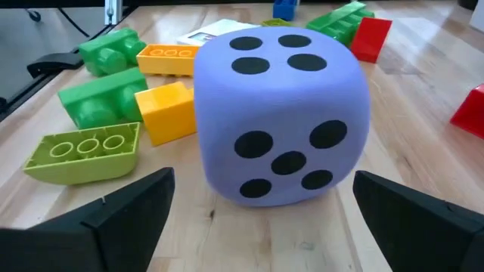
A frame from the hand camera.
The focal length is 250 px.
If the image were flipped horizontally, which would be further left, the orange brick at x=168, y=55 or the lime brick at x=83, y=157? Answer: the orange brick
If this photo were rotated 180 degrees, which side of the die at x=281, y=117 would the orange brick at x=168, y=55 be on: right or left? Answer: right
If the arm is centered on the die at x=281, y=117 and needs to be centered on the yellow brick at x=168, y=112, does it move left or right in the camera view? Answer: left
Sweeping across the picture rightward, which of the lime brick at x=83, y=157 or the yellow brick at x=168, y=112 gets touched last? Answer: the yellow brick
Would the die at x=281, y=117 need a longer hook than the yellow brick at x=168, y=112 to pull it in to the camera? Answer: no
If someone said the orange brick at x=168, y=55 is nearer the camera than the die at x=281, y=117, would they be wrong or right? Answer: wrong
